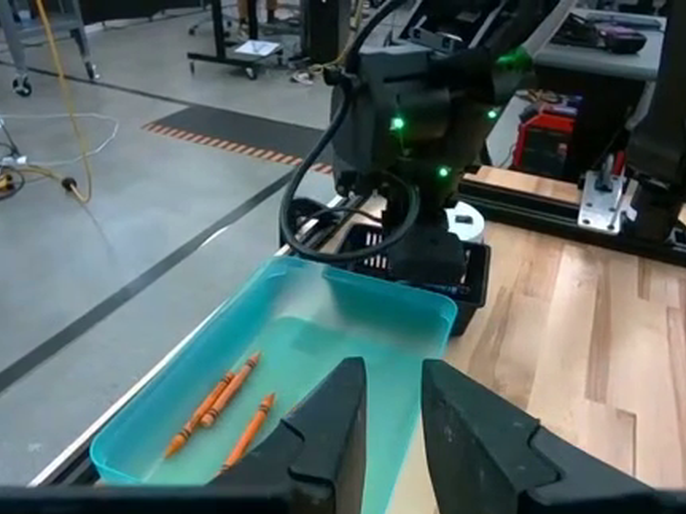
(1) Are the gripper fingertips closer than 7 inches to the orange crayon at x=218, y=406?
Solution: no
